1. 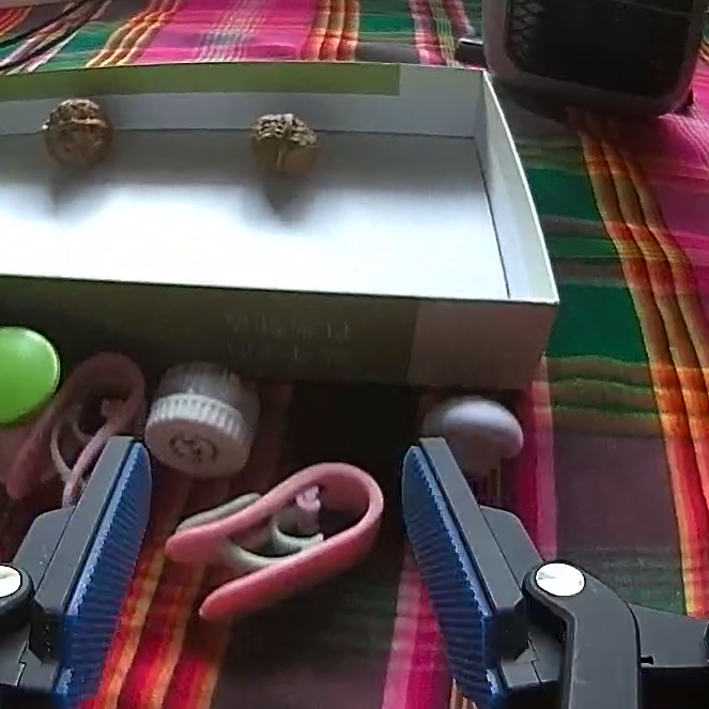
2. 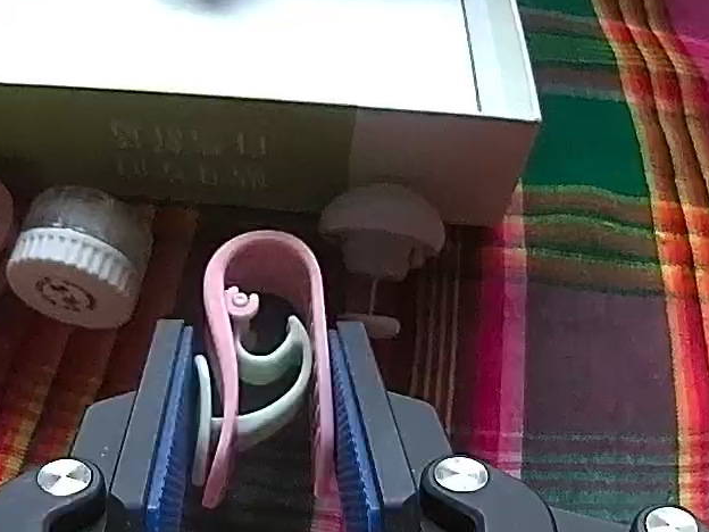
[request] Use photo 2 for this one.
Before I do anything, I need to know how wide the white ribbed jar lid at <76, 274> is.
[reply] 2.5 centimetres, roughly.
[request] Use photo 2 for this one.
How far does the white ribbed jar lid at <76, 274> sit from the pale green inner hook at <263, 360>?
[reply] Just about 3.8 centimetres.
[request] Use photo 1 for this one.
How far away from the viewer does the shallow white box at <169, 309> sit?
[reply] Somewhere near 17.2 centimetres.
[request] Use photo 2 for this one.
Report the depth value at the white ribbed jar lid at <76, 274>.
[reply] It's 12.5 centimetres away.
